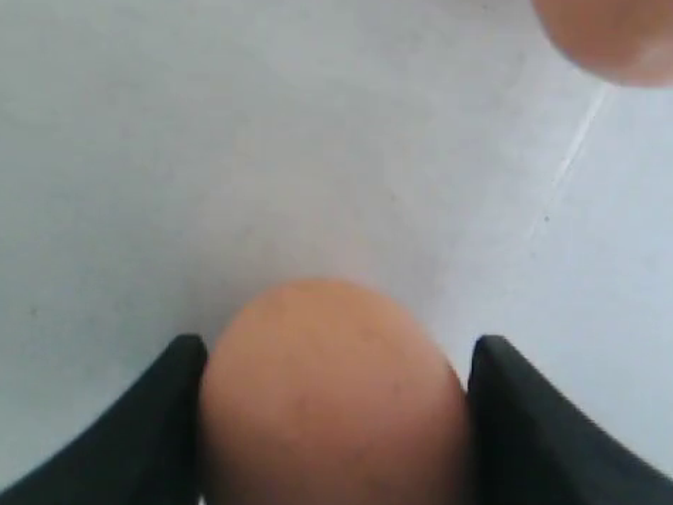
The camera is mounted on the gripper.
Input: Tell me the distance from the viewpoint to the point at <394, 419>. A rough figure will do. Tell me briefly.
Output: The point at <394, 419> sits about 93 mm away.
Input: Find out if the point at <200, 213> is farther than 48 mm from the camera
Answer yes or no.
Output: Yes.
Input: depth check: the point at <584, 222> beyond the point at <296, 450>? Answer yes or no.
Output: Yes.
Input: is the point at <483, 220> closer than 290 mm to the camera
Answer yes or no.
Output: Yes.
Input: Not the pixel distance, the real one: how far is the point at <156, 51> from the point at <200, 213>? A rough figure will do. Tell me briefly.
Output: It's about 28 mm.
Input: How far away from the viewer does the point at <126, 278> sit? A rough figure will do. Tell me briefly.
Output: It's about 120 mm away.
